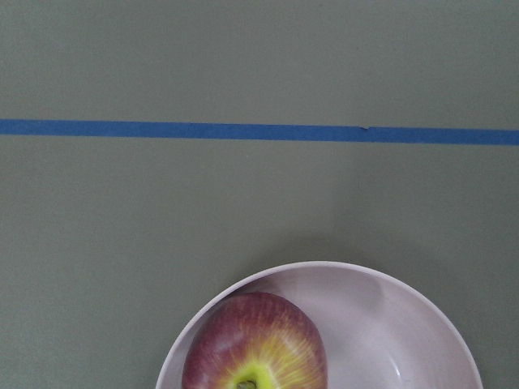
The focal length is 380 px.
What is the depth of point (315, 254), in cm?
24.7
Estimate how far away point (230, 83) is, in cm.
24.2
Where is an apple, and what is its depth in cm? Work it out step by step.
Location: (258, 342)
Endpoints: (193, 340), (321, 340)
Span in pixels = 321 - 193 = 128 px
Real span ≈ 6.7 cm
Depth = focal length × real span / span in pixels = 380 × 6.7 / 128 = 19.9 cm
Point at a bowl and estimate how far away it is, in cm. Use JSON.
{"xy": [388, 339], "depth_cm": 23.7}
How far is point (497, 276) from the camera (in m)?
0.247
